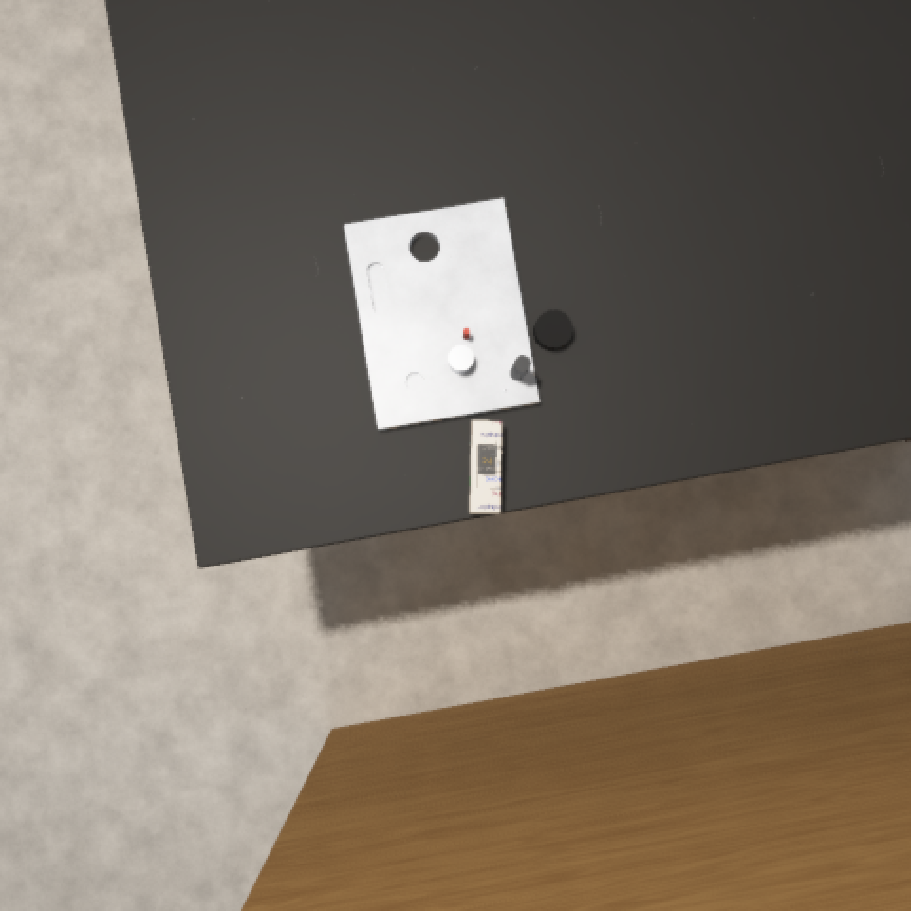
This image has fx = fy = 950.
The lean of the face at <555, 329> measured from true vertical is 90 degrees.
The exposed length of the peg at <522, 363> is 5.7 centimeters.
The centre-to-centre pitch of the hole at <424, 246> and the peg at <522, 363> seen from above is 14.9 centimeters.
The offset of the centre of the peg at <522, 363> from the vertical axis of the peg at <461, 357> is 5.4 centimeters.
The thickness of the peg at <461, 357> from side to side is 2.3 centimeters.
